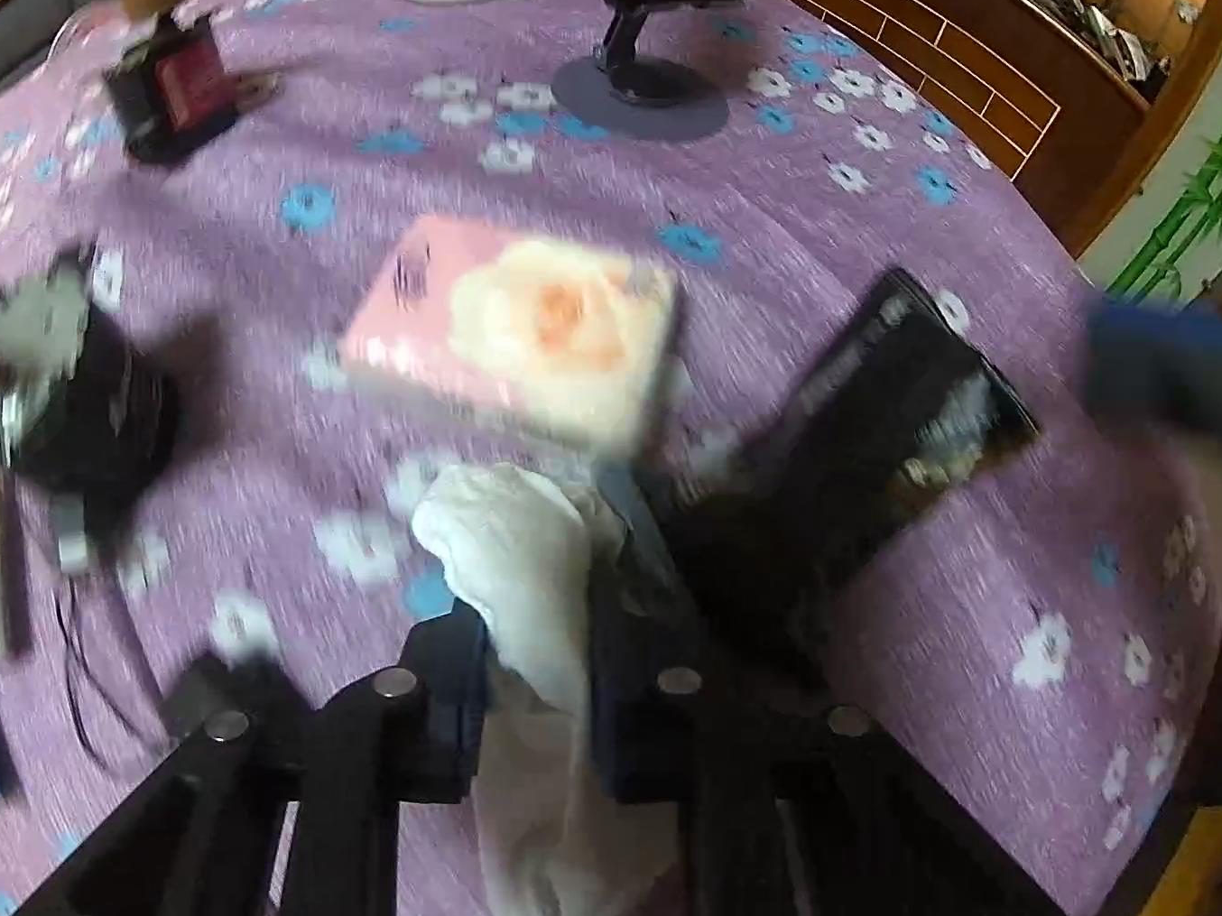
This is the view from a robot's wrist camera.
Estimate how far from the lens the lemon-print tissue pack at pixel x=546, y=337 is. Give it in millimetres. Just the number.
129
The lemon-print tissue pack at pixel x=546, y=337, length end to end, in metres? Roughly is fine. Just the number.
0.08
